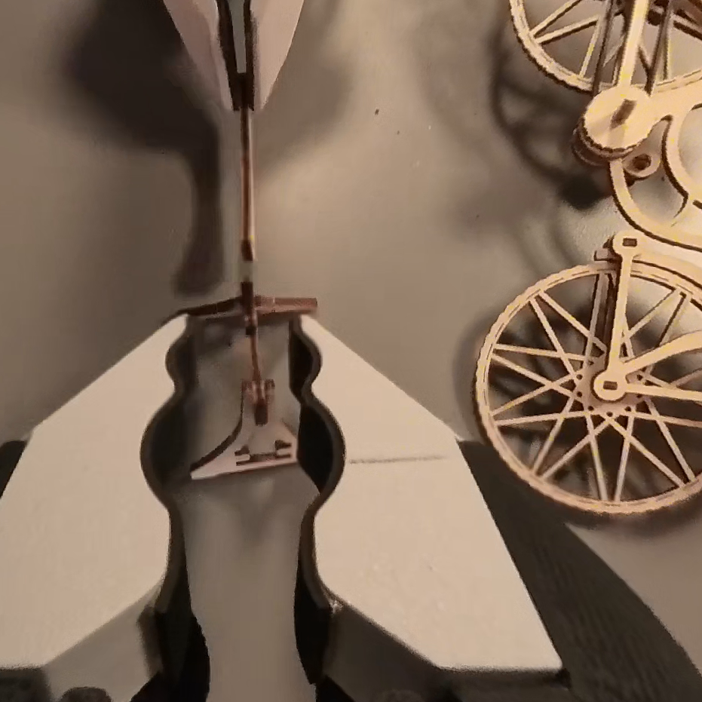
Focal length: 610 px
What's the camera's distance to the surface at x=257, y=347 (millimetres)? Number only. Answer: 174
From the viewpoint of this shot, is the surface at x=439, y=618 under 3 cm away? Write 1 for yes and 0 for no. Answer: 0
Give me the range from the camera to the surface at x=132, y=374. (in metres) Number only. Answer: 0.106
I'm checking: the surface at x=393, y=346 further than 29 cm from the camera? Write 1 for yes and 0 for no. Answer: 0
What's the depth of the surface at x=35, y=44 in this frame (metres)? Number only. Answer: 0.187
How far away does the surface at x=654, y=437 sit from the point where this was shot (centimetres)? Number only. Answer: 18.6
